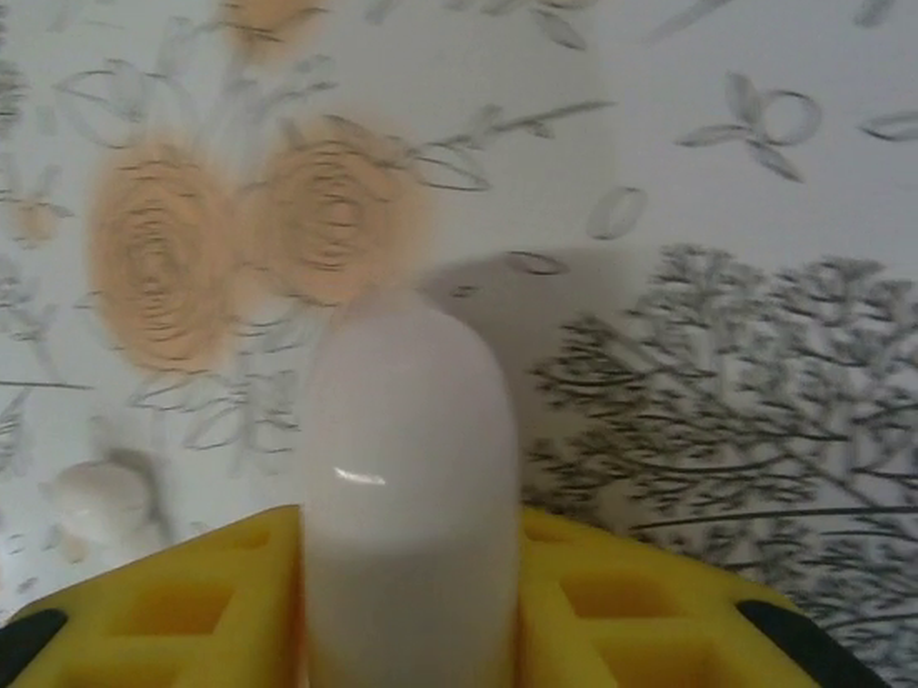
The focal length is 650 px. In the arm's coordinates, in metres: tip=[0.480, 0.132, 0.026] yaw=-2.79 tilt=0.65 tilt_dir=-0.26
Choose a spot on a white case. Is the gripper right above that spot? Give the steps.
White case: at (405, 472)
Spot straight below the gripper: (427, 512)
Error right in the picture ≈ 0.013 m (as if seen from straight overhead; perspective puts the point's pixel left of the landing spot)
Error up in the picture ≈ 0.019 m
Picture right, in the arm's axes = (cos(yaw), sin(yaw)) = (cos(-2.79), sin(-2.79)) = (-0.939, -0.344)
Picture up, in the arm's axes = (-sin(yaw), cos(yaw)) = (0.344, -0.939)
Move = error right · picture right + error up · picture up = 0.013 · (-0.939, -0.344) + 0.019 · (0.344, -0.939) = (-0.006, -0.022) m
New position = tip + move = (0.480, 0.132) + (-0.006, -0.022) = (0.474, 0.110) m
Distance to move = √((-0.006)² + (-0.022)²) = 0.023 m
Lined up (within 0.02 m)? 0.023 ≥ 0.02, so no
